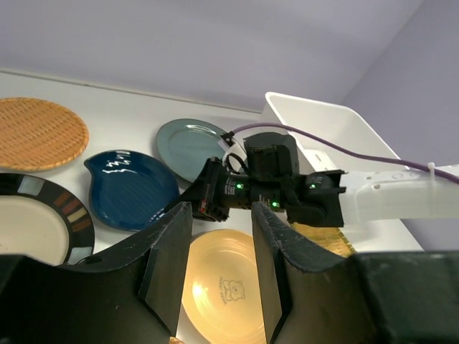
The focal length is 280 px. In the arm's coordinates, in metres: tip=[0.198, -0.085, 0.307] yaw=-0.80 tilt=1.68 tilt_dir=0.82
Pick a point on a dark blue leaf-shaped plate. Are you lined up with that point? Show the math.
Dark blue leaf-shaped plate: pixel (133, 185)
Spot straight below the gripper: below the picture
Error right in the picture ≈ -0.058 m
Error up in the picture ≈ 0.246 m
Picture right, in the arm's axes = (cos(yaw), sin(yaw)) = (cos(-0.80), sin(-0.80)) = (0.697, -0.717)
Picture up, in the arm's axes = (-sin(yaw), cos(yaw)) = (0.717, 0.697)
Move = error right × picture right + error up × picture up = -0.058 × (0.697, -0.717) + 0.246 × (0.717, 0.697) = (0.136, 0.213) m
Goal = tip + move = (0.198, -0.085) + (0.136, 0.213) = (0.334, 0.128) m
Length of the move = √(0.136² + 0.213²) = 0.253 m
Lined up (within 0.02 m)? 0.253 ≥ 0.02, so no
